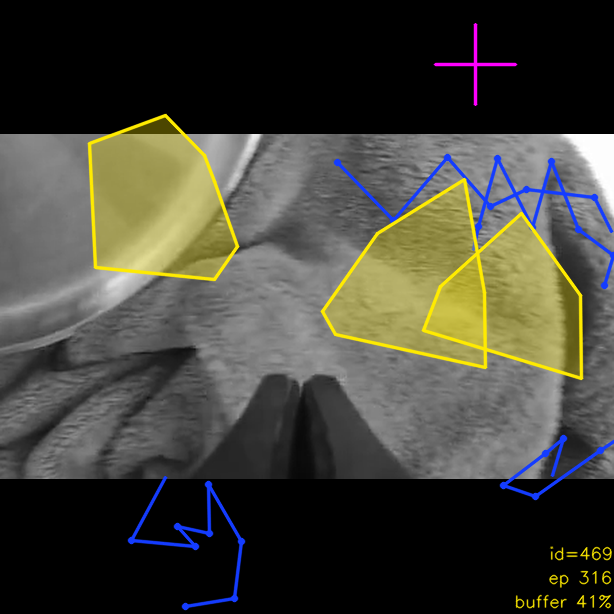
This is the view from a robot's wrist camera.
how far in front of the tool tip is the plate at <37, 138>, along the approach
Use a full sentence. Looking down the gripper's axis, the fingertips are behind the plate at <37, 138> by 18.3 cm.
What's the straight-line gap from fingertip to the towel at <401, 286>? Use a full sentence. The towel at <401, 286> is located 10.5 cm from the end effector's fingertips.
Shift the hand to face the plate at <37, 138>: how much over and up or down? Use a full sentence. In the plane normal to the approach direction, the tool must move to align with the plate at <37, 138> by 10.6 cm left and 2.8 cm up.
